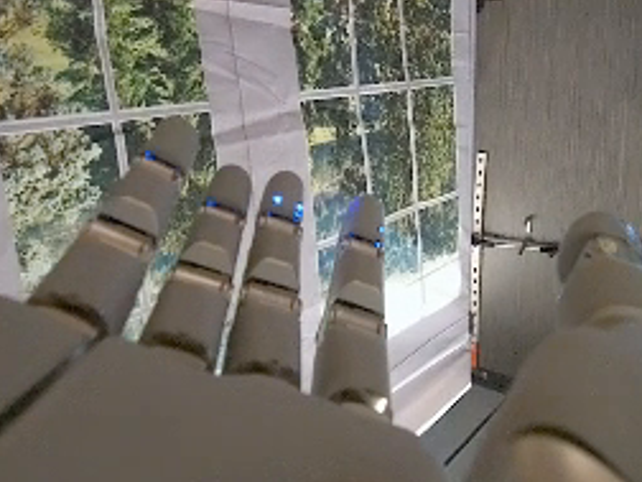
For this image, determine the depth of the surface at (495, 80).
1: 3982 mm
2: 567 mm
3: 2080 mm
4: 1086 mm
3

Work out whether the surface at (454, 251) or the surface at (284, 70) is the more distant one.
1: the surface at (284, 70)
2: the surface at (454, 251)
2

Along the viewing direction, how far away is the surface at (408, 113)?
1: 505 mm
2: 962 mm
2

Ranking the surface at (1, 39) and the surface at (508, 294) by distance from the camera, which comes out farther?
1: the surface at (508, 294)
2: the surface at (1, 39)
1

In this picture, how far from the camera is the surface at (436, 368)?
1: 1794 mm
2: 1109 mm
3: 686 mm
2

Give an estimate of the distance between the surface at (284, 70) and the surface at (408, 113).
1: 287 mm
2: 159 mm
1

